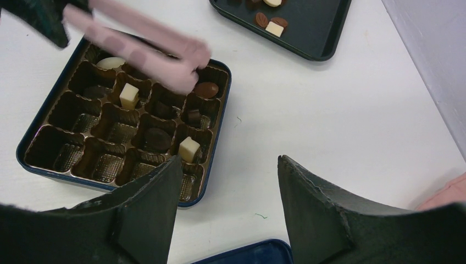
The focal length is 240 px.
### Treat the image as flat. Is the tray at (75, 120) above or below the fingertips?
Above

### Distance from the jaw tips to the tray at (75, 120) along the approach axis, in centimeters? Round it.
11cm

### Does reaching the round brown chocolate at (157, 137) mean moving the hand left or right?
Left

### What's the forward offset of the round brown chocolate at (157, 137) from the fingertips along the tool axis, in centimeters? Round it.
10cm

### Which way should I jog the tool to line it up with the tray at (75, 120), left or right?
Left

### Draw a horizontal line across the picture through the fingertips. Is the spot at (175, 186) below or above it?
Below

